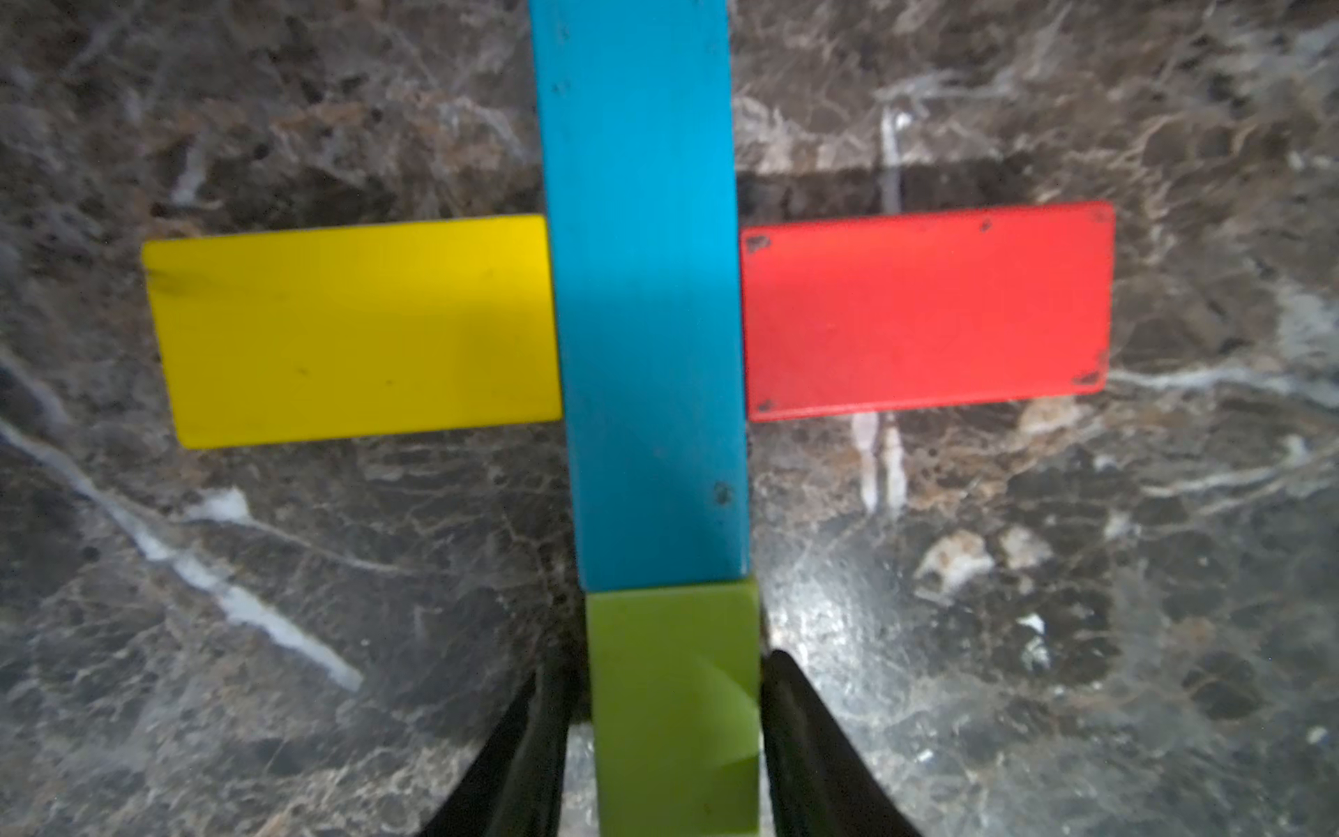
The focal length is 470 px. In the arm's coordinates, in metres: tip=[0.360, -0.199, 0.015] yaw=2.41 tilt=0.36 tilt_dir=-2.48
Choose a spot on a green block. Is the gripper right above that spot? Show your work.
Green block: pixel (676, 658)
Going straight down, the gripper lands at: (658, 671)
Error right in the image ≈ 0.002 m
Error up in the image ≈ 0.011 m
Image right, in the arm's axes = (cos(yaw), sin(yaw)) = (cos(2.41), sin(2.41)) = (-0.744, 0.668)
Image up, in the arm's axes = (-sin(yaw), cos(yaw)) = (-0.668, -0.744)
Move = error right × image right + error up × image up = 0.002 × (-0.744, 0.668) + 0.011 × (-0.668, -0.744) = (-0.009, -0.007) m
New position = tip + move = (0.360, -0.199) + (-0.009, -0.007) = (0.351, -0.206) m
Length of the move = √((-0.009)² + (-0.007)²) = 0.011 m
Lined up (within 0.02 m)? 0.011 < 0.02, so yes
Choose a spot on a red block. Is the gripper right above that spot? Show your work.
Red block: pixel (941, 309)
Going straight down, the gripper lands at: (658, 671)
Error right in the image ≈ 0.045 m
Error up in the image ≈ 0.067 m
Image right, in the arm's axes = (cos(yaw), sin(yaw)) = (cos(2.41), sin(2.41)) = (-0.744, 0.668)
Image up, in the arm's axes = (-sin(yaw), cos(yaw)) = (-0.668, -0.744)
Move = error right × image right + error up × image up = 0.045 × (-0.744, 0.668) + 0.067 × (-0.668, -0.744) = (-0.078, -0.020) m
New position = tip + move = (0.360, -0.199) + (-0.078, -0.020) = (0.282, -0.219) m
Length of the move = √((-0.078)² + (-0.020)²) = 0.081 m
Lined up (within 0.02 m)? 0.081 ≥ 0.02, so no
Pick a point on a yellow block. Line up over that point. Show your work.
Yellow block: pixel (356, 329)
Going straight down, the gripper lands at: (658, 671)
Error right in the image ≈ -0.048 m
Error up in the image ≈ 0.063 m
Image right, in the arm's axes = (cos(yaw), sin(yaw)) = (cos(2.41), sin(2.41)) = (-0.744, 0.668)
Image up, in the arm's axes = (-sin(yaw), cos(yaw)) = (-0.668, -0.744)
Move = error right × image right + error up × image up = -0.048 × (-0.744, 0.668) + 0.063 × (-0.668, -0.744) = (-0.006, -0.079) m
New position = tip + move = (0.360, -0.199) + (-0.006, -0.079) = (0.354, -0.278) m
Length of the move = √((-0.006)² + (-0.079)²) = 0.079 m
Lined up already (within 0.02 m)? 0.079 ≥ 0.02, so no
